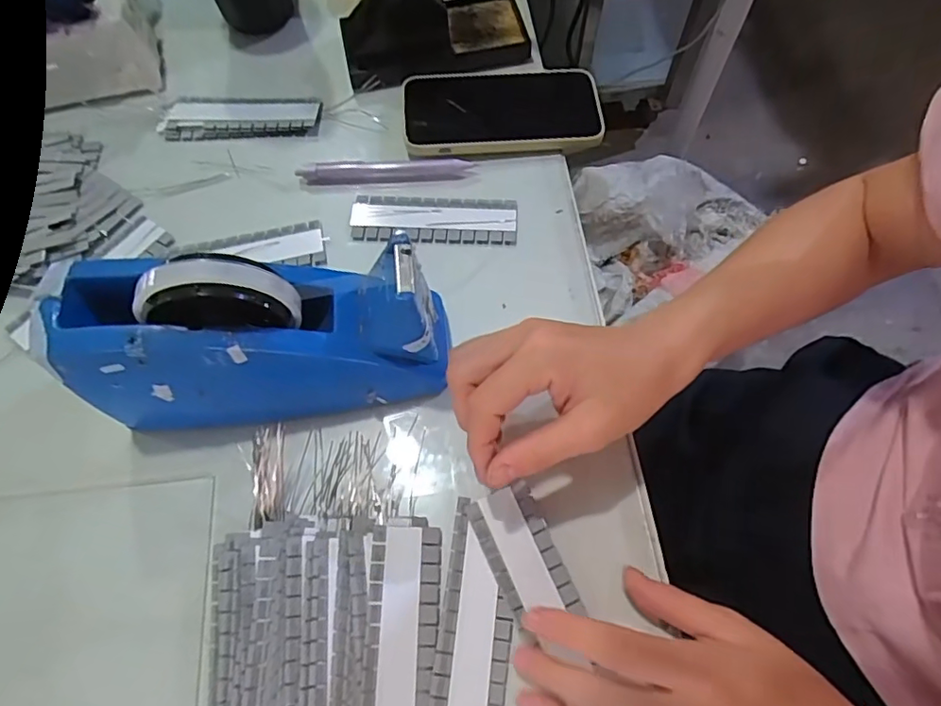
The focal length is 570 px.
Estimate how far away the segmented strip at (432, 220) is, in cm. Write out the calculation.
Edges: (350, 218), (517, 222)
Real span ≈ 12.7 cm
Span in pixels = √((517 - 350)² + (222 - 218)²) = 167 px
Depth = focal length · real span / span in pixels = 570 · 12.7 / 167 = 43.3 cm
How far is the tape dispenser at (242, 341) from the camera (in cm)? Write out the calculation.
Edges: (30, 354), (446, 318)
Real span ≈ 24.6 cm
Span in pixels = √((446 - 30)² + (354 - 318)²) = 418 px
Depth = focal length · real span / span in pixels = 570 · 24.6 / 418 = 33.5 cm
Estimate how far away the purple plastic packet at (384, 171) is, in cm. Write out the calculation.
Edges: (294, 174), (473, 170)
Real span ≈ 14.0 cm
Span in pixels = √((473 - 294)² + (174 - 170)²) = 179 px
Depth = focal length · real span / span in pixels = 570 · 14.0 / 179 = 44.6 cm
